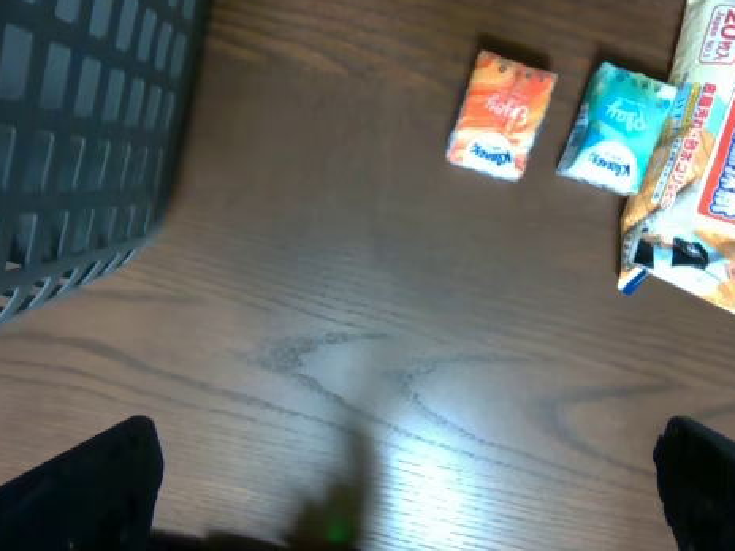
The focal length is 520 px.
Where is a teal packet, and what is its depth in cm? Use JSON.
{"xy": [629, 100], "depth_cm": 32.6}
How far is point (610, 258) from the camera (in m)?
0.372
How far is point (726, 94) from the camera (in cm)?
31.7
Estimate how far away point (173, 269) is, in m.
0.388
